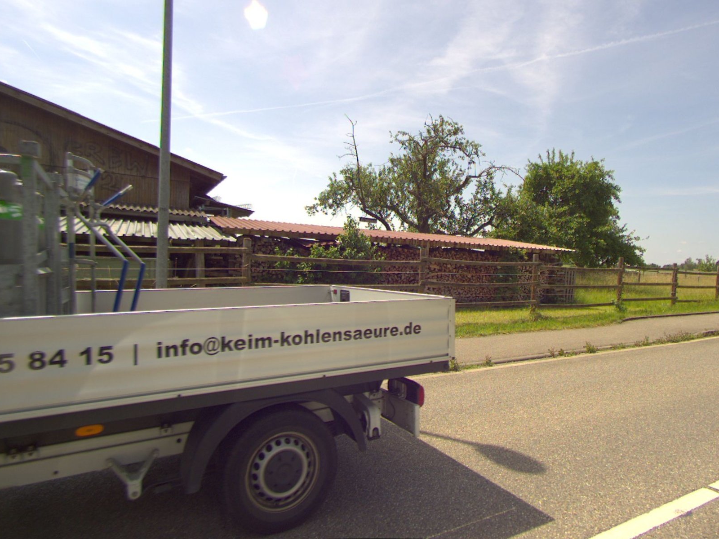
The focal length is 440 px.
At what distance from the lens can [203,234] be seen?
2.75m

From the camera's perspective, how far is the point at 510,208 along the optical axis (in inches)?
881

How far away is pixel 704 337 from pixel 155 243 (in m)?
12.0

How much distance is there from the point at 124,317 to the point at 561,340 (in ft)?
27.9

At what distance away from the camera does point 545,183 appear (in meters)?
28.9

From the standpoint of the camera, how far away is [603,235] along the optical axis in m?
24.3

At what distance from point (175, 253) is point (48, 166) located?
716 mm

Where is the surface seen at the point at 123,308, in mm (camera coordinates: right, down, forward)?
(-1219, 195, 2350)

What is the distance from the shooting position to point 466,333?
3.07m

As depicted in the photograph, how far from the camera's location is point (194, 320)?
2.24m

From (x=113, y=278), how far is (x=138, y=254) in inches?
6.7

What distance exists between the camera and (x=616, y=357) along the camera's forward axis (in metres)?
7.53

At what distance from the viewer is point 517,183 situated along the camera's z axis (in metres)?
24.1

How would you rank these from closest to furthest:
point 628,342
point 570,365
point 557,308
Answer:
point 570,365, point 628,342, point 557,308

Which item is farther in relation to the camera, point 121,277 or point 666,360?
point 666,360

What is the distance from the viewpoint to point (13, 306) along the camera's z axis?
2118 mm

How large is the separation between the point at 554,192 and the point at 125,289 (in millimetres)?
26943

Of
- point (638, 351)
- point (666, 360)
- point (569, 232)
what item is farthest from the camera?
point (569, 232)

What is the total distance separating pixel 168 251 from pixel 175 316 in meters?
0.58

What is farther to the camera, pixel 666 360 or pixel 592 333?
pixel 592 333

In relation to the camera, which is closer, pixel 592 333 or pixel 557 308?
pixel 592 333

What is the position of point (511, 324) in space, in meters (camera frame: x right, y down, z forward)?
(1.15, 0.40, 3.30)

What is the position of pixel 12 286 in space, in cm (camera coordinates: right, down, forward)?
(-166, 8, 220)
